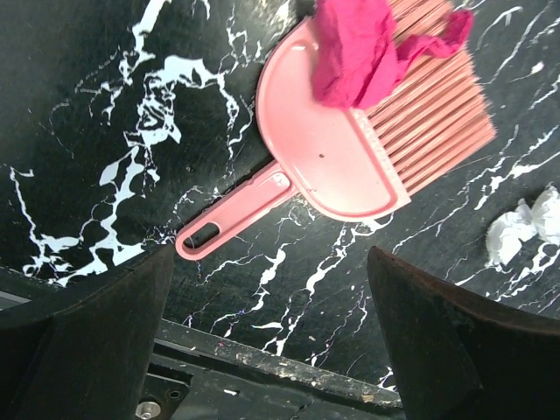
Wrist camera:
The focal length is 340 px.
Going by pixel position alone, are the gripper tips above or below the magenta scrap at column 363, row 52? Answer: Below
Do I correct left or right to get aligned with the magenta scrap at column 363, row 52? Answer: Right
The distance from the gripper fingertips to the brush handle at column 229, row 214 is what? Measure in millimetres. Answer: About 61 mm
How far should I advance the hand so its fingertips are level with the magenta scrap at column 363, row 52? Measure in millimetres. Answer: About 68 mm
